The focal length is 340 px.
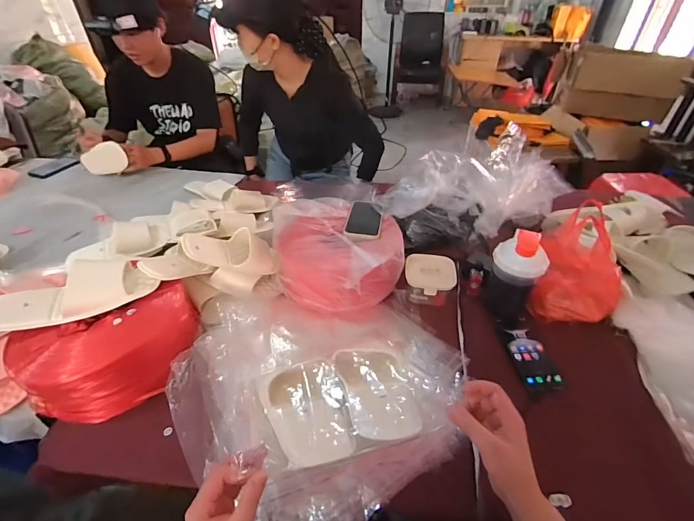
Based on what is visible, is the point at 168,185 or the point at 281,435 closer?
the point at 281,435

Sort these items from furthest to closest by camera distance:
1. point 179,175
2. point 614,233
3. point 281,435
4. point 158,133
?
point 158,133 → point 179,175 → point 614,233 → point 281,435

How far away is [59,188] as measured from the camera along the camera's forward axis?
1199 millimetres

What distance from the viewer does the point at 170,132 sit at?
5.496 feet

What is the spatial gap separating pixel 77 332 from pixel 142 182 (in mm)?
887

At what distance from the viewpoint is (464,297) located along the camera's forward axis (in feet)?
2.695

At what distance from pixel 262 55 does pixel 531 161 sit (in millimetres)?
846

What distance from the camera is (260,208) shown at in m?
1.155

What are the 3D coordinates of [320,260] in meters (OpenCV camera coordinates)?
(-0.057, 0.001, 0.734)

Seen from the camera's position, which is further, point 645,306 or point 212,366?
point 645,306

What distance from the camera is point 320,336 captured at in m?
0.686

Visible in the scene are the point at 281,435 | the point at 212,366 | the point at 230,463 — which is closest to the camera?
the point at 230,463

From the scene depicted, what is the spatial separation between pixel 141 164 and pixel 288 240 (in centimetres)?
87.7

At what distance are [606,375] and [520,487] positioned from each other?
0.408 metres

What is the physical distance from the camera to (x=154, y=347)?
625 mm

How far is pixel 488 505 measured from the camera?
0.474 metres

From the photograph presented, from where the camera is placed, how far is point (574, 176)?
92.63 inches

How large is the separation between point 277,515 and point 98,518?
40.45 inches

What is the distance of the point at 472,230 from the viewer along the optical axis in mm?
961

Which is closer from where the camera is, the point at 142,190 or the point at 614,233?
the point at 614,233

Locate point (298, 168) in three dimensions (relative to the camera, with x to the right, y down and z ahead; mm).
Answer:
(-204, -386, 1451)

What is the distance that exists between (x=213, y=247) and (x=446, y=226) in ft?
1.964

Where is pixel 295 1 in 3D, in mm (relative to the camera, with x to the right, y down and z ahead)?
(-141, -713, 949)
